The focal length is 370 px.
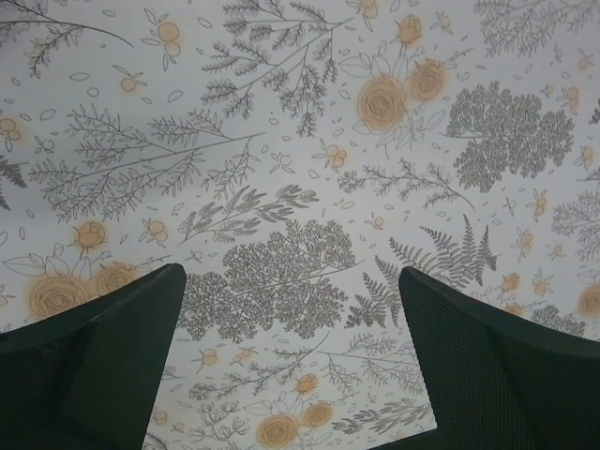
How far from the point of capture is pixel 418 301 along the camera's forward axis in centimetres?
12.7

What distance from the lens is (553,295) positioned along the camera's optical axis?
374mm

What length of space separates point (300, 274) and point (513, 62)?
0.797ft

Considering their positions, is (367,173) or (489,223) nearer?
(367,173)

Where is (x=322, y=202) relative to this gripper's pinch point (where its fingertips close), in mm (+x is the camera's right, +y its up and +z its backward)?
(24, 38, -140)

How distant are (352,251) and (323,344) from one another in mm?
89

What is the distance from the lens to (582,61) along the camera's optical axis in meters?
0.307

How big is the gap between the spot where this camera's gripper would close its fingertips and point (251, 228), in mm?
137

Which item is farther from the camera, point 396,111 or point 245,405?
point 245,405

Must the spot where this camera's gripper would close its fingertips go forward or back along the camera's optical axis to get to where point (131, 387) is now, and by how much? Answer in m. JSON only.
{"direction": "back", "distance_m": 0.046}

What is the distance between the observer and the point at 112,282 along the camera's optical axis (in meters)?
0.270

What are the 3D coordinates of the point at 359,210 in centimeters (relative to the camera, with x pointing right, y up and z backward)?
(5.4, 1.5, -29.8)

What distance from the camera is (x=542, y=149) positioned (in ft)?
1.057

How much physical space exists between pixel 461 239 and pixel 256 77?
0.224 meters

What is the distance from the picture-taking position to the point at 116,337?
0.095 m

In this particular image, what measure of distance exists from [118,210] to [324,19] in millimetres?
196

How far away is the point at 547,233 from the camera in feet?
1.148

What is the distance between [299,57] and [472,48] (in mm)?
139

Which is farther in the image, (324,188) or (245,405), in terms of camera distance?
(245,405)

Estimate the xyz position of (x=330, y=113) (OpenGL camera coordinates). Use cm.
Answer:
(2.8, 8.5, -27.2)

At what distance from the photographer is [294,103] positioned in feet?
0.866

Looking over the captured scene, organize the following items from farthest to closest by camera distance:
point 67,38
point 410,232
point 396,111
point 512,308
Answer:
point 512,308
point 410,232
point 396,111
point 67,38

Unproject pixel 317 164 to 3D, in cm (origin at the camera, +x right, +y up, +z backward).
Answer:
(1.9, 4.9, -28.0)

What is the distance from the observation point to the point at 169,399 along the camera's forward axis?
307 millimetres

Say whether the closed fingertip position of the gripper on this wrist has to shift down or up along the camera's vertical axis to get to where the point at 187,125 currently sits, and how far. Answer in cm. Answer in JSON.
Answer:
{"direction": "up", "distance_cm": 8.9}

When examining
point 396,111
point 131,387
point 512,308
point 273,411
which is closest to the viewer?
point 131,387

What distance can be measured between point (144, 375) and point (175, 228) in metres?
0.168
